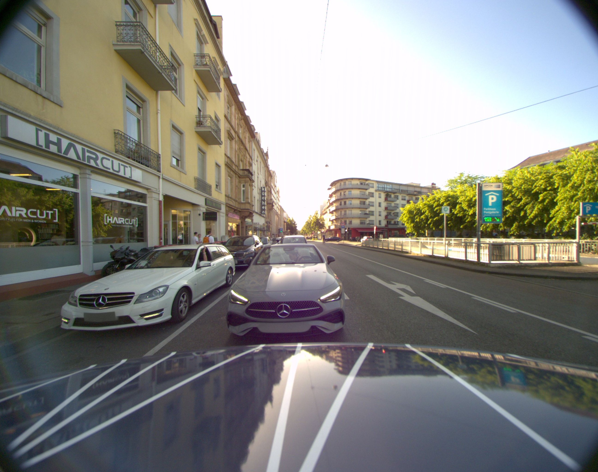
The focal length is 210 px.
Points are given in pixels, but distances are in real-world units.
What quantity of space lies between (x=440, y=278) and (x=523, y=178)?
780 inches

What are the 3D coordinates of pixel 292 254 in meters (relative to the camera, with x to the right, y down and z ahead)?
(-0.17, 0.36, 4.73)

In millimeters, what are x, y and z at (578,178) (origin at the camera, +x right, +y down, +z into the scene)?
(18187, -3876, 13723)

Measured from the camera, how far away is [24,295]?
511cm

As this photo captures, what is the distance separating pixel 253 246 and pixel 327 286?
786cm

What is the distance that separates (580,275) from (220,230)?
66.2ft

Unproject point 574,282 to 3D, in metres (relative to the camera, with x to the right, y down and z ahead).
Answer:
(9.30, 1.49, 7.11)

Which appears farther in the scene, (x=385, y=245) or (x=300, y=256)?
(x=385, y=245)

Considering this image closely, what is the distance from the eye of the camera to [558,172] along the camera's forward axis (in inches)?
650

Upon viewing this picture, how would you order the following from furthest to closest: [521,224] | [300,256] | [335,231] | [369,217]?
[335,231] > [369,217] > [521,224] > [300,256]

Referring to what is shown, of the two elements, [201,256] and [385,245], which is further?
[385,245]

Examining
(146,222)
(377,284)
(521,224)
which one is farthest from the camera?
(521,224)

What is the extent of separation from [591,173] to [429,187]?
6725 centimetres

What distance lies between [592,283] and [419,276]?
512 cm

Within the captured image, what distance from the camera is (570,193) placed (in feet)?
46.1

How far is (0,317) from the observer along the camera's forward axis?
421 cm

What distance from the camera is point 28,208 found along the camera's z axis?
922 centimetres

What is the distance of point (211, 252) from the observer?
606 centimetres

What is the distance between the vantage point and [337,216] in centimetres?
6228

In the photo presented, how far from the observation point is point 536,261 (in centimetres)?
1107

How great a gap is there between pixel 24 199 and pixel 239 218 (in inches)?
593

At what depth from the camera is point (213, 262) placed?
589 centimetres

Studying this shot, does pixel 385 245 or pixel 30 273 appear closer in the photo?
pixel 30 273
